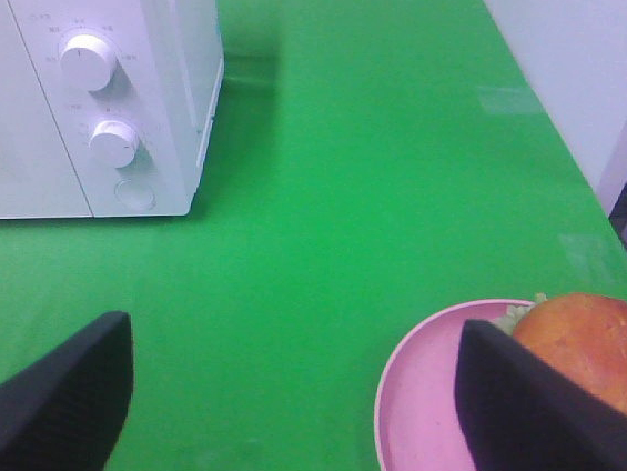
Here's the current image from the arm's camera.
(1) From this vantage point, how far off is the point at (53, 89) (cm)? Number only.
Solution: 42.1
(2) Is distance camera to the burger at (599, 347) smaller than 80 centimeters?
Solution: Yes
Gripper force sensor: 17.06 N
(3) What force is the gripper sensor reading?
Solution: 17.06 N
(4) For this image, determine the depth of the pink plate at (422, 409). Measure in cm. Number only.
Solution: 40.0
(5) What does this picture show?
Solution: It shows a close view of a green surface with a pink plate holding a bun-like food item, a white structure with round knobs, and dark gripper fingers in front.
(6) How far does the camera sit from the point at (588, 41) (cm)? Number only.
Solution: 56.0
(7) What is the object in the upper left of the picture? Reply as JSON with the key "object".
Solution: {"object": "white box-like structure with round knobs"}
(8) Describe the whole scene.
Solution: A flat green surface fills most of the view, with a white boxy structure with round knobs standing at the upper left. At the lower right, a rounded orange-brown item that looks like a bun sits on a pink plate. Two dark, blurry gripper fingers reach in from the left and from near the plate.
